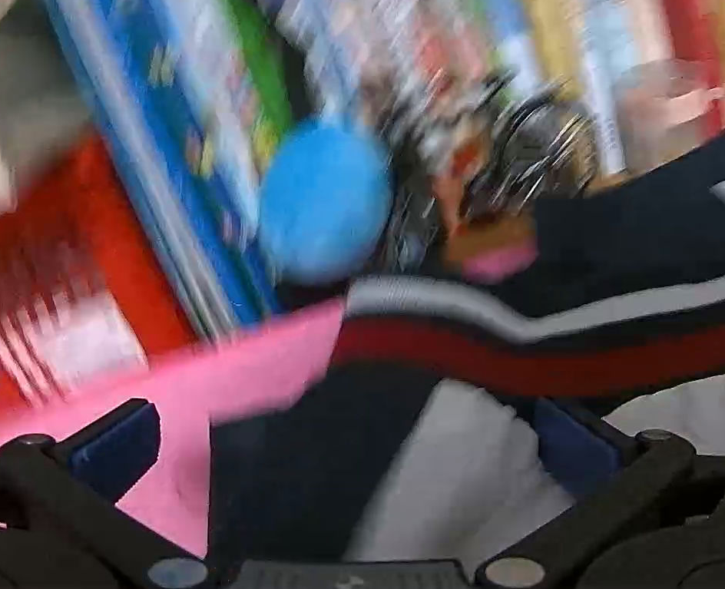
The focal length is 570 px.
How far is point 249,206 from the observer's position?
11.48 inches

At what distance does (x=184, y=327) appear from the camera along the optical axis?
0.305 m

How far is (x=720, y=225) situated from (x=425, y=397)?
12.3cm

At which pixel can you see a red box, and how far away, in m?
(6, 299), 0.286 m

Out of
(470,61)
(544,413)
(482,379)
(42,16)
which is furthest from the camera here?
(470,61)

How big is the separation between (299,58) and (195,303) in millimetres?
142

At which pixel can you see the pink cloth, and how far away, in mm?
[244, 376], 261 mm

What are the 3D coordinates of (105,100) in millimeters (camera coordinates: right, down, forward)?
(-129, -96, 257)

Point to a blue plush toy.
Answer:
[325,200]

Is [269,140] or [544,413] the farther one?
[269,140]

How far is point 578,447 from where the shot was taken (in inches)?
4.34

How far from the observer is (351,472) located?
0.133 meters

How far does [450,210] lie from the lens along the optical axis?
0.321m

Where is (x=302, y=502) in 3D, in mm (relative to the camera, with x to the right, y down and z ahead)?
(-14, 49, 129)

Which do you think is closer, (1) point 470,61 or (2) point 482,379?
(2) point 482,379

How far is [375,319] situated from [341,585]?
11.8 cm

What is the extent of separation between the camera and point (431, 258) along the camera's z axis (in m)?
0.311

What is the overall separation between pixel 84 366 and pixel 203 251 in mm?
101

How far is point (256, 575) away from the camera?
61 mm

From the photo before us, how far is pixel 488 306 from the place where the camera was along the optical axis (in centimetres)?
17.6
